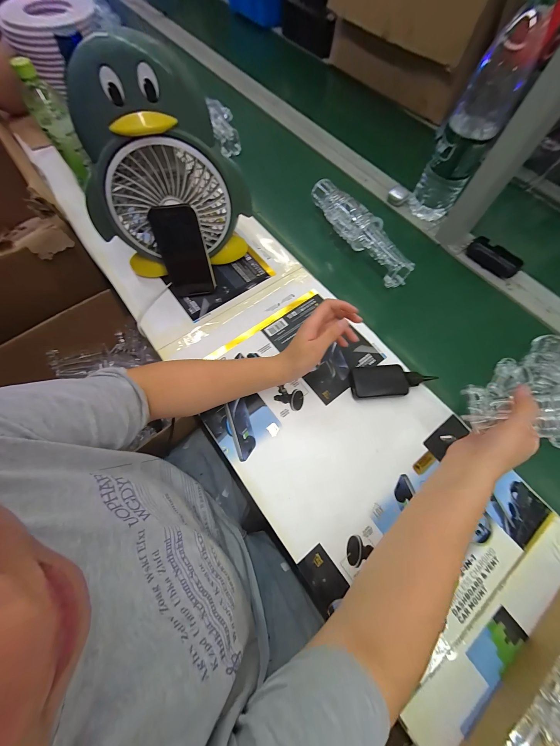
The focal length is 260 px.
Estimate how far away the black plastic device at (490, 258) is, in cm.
57.0
